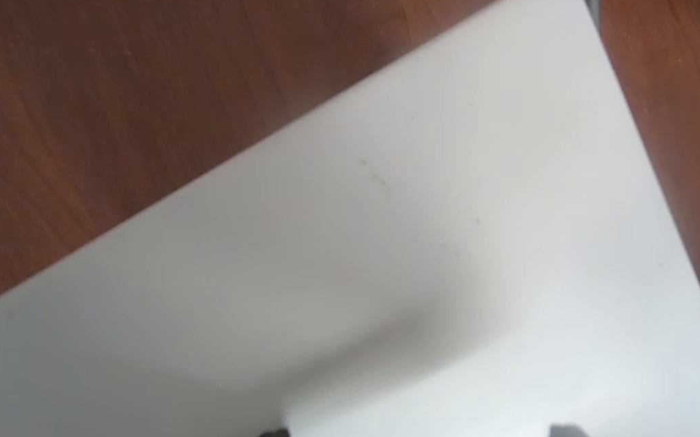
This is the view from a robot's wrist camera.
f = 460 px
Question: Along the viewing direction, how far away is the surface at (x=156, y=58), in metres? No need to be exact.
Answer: 0.22 m.

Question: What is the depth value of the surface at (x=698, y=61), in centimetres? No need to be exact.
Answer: 28 cm.

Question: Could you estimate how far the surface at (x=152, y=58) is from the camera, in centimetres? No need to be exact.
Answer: 22 cm.

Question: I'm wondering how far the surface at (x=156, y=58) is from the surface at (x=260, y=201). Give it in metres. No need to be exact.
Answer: 0.16 m.

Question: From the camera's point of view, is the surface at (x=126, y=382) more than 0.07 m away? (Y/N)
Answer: Y.

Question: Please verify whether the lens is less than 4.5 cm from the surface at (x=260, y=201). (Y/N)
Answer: N.

